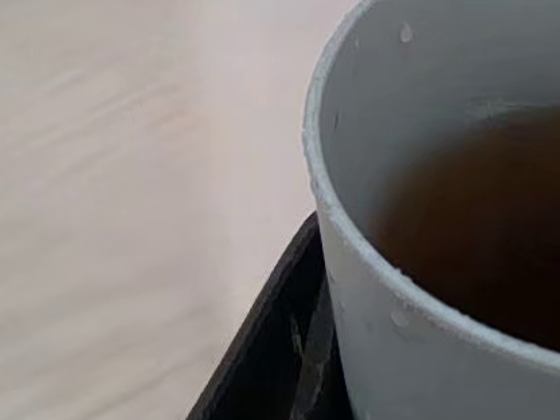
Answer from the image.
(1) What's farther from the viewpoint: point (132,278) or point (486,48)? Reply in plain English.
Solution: It's point (132,278).
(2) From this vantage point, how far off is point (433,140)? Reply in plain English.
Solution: Roughly 4.2 inches from the viewpoint.
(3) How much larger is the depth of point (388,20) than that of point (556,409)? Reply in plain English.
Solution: Roughly 1.5 inches.
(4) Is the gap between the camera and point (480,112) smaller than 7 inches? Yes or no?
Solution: yes
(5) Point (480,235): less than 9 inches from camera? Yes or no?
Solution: yes
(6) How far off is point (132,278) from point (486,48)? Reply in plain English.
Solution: 13.6 inches or so.
